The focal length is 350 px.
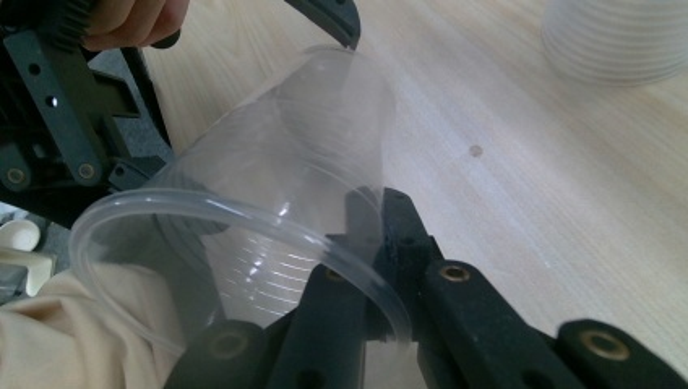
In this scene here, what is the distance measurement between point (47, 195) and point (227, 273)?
6.9cm

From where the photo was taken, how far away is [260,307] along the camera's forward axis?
0.470 ft

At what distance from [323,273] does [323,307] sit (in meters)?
0.01

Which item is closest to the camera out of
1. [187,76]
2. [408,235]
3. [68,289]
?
[408,235]

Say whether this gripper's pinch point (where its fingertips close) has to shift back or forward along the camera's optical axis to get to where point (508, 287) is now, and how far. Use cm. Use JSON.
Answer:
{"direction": "forward", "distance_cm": 3.5}

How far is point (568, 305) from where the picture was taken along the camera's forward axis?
0.14 m

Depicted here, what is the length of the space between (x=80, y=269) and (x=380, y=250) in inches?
3.06

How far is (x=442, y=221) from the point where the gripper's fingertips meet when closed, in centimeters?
6.6

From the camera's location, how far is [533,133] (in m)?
0.17

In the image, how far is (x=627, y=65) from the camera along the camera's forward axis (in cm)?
15.3

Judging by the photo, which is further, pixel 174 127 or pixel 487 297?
pixel 174 127

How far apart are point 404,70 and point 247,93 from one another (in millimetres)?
107

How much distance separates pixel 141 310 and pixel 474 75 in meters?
0.18

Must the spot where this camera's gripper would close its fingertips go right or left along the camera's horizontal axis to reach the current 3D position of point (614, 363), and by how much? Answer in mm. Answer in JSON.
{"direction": "right", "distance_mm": 29}

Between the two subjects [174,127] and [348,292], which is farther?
[174,127]

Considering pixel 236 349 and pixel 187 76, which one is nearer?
pixel 236 349

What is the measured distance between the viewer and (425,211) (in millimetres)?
170

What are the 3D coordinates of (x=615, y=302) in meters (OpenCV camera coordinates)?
(0.104, 0.041, 0.134)

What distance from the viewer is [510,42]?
0.622 ft

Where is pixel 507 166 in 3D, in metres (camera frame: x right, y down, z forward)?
(0.077, -0.013, 0.166)

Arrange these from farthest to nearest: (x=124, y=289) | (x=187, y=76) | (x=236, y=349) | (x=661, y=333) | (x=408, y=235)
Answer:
(x=187, y=76)
(x=661, y=333)
(x=124, y=289)
(x=408, y=235)
(x=236, y=349)

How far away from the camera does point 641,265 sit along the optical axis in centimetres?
13.5

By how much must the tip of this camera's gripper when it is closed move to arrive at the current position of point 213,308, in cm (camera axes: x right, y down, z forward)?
(-5.8, 3.7, 2.2)

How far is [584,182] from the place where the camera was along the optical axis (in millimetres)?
152

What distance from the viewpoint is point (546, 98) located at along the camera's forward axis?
0.17m

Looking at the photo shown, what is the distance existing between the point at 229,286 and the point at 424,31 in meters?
0.18

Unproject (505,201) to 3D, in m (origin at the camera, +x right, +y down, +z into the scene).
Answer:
(0.074, 0.004, 0.160)
